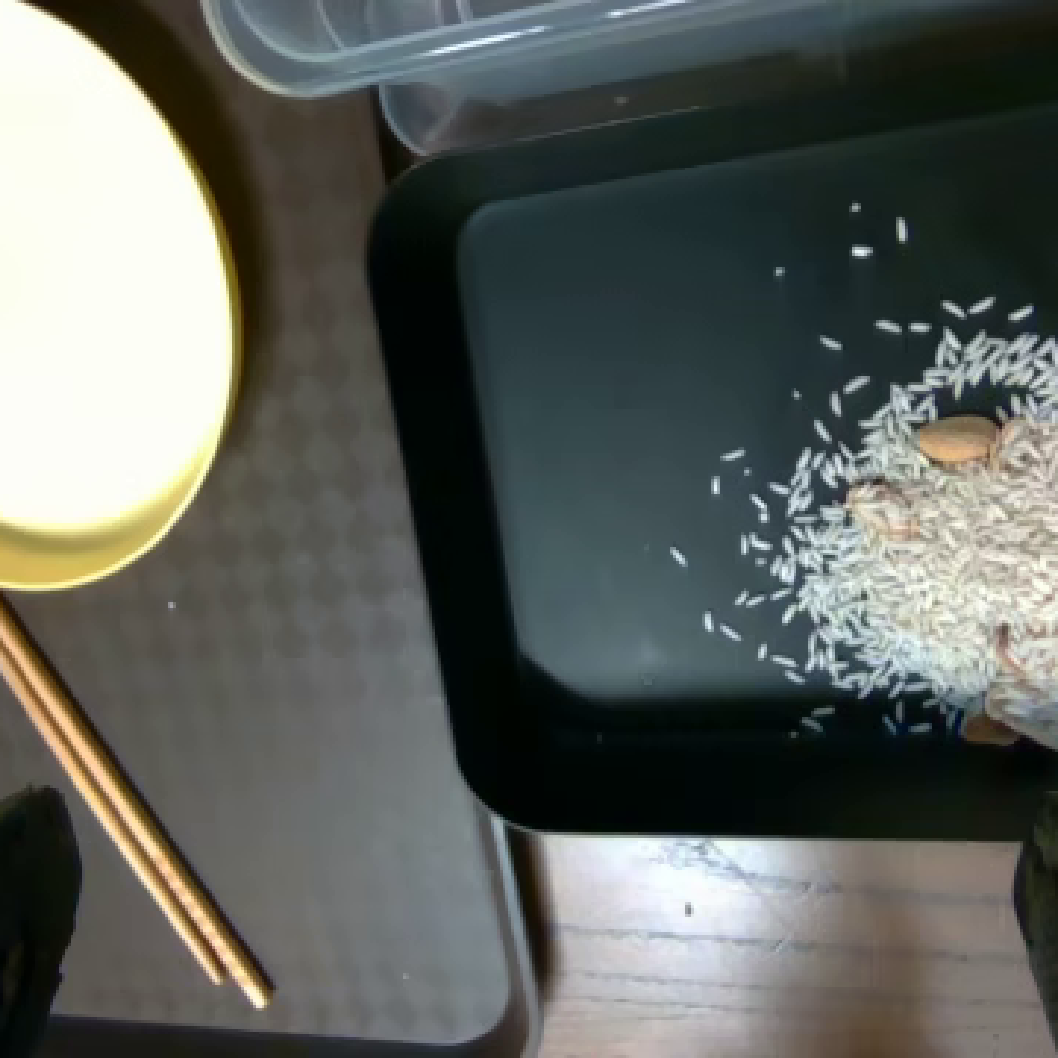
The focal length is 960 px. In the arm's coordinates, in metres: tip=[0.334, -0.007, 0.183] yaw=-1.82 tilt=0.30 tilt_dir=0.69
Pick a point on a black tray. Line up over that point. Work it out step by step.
Black tray: at (598, 333)
Where the gripper would land: (702, 487)
Offset right in the image ≈ -0.032 m
Offset up in the image ≈ 0.044 m
Image right, in the arm's axes = (cos(yaw), sin(yaw)) = (cos(-1.82), sin(-1.82)) = (-0.247, -0.969)
Image up, in the arm's axes = (-sin(yaw), cos(yaw)) = (0.969, -0.247)
Move = offset right * image right + offset up * image up = -0.032 * (-0.247, -0.969) + 0.044 * (0.969, -0.247) = (0.051, 0.020) m
Goal = tip + move = (0.334, -0.007) + (0.051, 0.020) = (0.385, 0.013) m
Distance to move = sqrt(0.051^2 + 0.020^2) = 0.055 m
Lined up before moving (within 0.02 m)? 0.055 >= 0.02, so no
